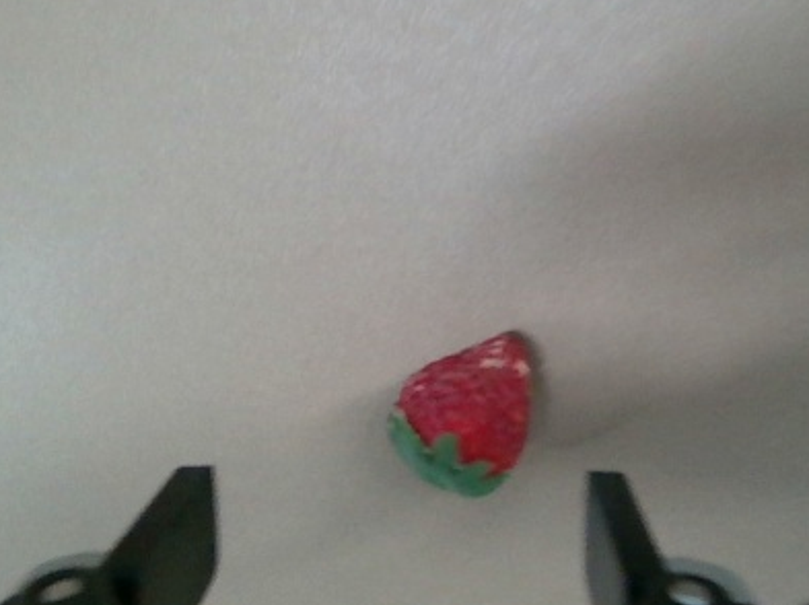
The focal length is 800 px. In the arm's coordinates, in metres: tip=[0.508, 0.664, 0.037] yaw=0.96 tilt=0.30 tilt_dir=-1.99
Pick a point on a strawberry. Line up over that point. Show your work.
Strawberry: at (468, 416)
Where the gripper would land: (435, 456)
Error right in the picture ≈ 0.007 m
Error up in the picture ≈ 0.009 m
Picture right, in the arm's axes = (cos(yaw), sin(yaw)) = (cos(0.96), sin(0.96)) = (0.574, 0.819)
Picture up, in the arm's axes = (-sin(yaw), cos(yaw)) = (-0.819, 0.574)
Move = error right × picture right + error up × picture up = 0.007 × (0.574, 0.819) + 0.009 × (-0.819, 0.574) = (-0.003, 0.011) m
Target = tip + move = (0.508, 0.664) + (-0.003, 0.011) = (0.505, 0.675) m
Length of the move = √((-0.003)² + 0.011²) = 0.011 m
Lined up to begin with (within 0.02 m)? 0.011 < 0.02, so yes
